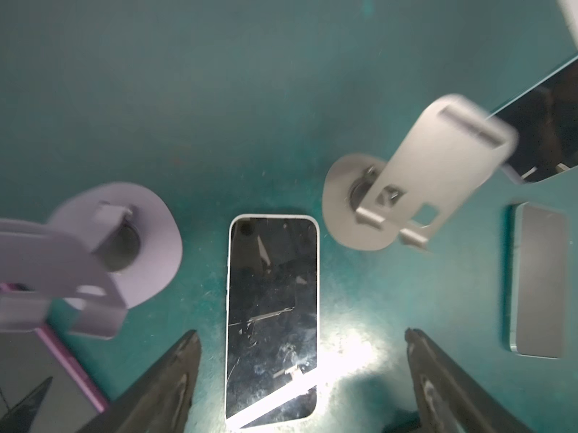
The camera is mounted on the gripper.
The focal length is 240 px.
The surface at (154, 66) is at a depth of 19.7 cm.
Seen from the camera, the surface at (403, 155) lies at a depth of 13.8 cm.
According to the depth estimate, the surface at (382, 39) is 23.9 cm from the camera.
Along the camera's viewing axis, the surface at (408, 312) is 22.1 cm out.
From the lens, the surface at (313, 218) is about 21.1 cm away.
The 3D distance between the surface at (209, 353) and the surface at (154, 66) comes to 21.4 cm.
